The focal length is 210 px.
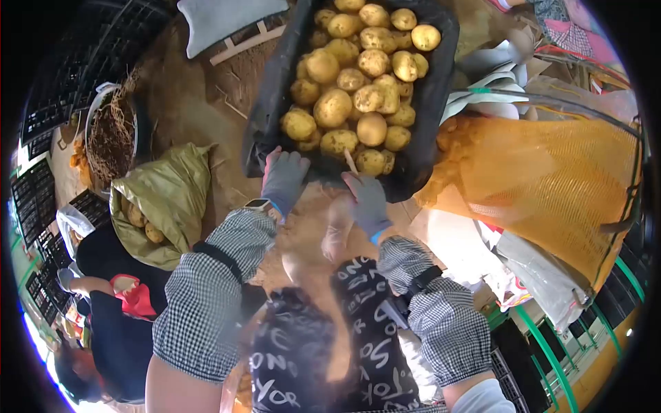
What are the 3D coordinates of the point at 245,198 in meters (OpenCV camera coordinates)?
(-0.325, -0.046, 0.725)

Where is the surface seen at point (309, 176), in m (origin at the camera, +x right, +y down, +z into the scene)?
(-0.057, -0.077, 0.467)

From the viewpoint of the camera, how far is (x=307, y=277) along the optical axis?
82.7cm

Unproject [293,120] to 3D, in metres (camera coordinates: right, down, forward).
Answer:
(-0.087, -0.191, 0.417)

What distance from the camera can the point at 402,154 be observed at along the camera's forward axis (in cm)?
50.4

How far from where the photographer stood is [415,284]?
0.312 metres

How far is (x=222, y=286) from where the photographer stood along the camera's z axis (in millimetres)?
190

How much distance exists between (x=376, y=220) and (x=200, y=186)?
58.7cm

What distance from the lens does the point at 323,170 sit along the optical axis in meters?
0.471

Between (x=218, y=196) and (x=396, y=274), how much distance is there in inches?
27.03

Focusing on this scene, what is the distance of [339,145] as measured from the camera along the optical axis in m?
0.454

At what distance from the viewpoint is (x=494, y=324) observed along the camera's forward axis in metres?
1.271

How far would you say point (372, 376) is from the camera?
0.316 metres

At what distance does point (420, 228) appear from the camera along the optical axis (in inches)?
35.18

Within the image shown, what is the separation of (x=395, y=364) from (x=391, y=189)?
0.390 meters

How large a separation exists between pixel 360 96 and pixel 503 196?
22.84 inches
